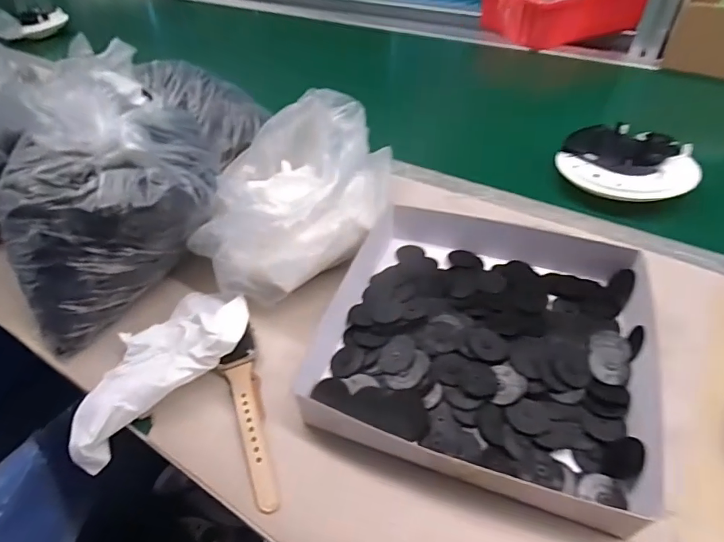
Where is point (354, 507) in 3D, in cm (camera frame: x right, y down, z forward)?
(-0.5, 14.3, 26.9)

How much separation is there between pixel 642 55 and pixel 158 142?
0.730 meters

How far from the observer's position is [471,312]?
0.351 m

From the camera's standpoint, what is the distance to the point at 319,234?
359 mm

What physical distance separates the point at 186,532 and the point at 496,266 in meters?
0.559

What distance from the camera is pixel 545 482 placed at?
269 mm

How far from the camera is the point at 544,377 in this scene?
30.9cm

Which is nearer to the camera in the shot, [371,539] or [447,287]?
[371,539]

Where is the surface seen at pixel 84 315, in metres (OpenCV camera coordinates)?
(-0.225, 0.036, 0.355)

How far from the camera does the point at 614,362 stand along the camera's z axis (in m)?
0.317

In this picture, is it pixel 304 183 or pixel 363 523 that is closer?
pixel 363 523

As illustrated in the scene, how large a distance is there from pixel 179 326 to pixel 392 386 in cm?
16.3

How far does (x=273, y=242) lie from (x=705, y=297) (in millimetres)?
344

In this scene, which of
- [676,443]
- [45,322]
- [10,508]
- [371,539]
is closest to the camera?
[371,539]

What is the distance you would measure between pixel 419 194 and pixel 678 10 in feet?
1.743

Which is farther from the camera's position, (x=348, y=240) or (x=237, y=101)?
(x=237, y=101)

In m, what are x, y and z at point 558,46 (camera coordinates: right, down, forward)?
(0.328, -0.376, 0.767)

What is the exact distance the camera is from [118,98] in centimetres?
36.8

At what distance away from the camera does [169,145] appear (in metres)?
0.368

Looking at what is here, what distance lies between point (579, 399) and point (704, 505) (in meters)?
0.082

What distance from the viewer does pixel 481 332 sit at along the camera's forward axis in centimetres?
33.5

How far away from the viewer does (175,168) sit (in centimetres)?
36.7

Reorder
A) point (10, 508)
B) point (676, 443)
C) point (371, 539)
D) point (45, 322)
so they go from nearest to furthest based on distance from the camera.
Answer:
1. point (371, 539)
2. point (676, 443)
3. point (45, 322)
4. point (10, 508)
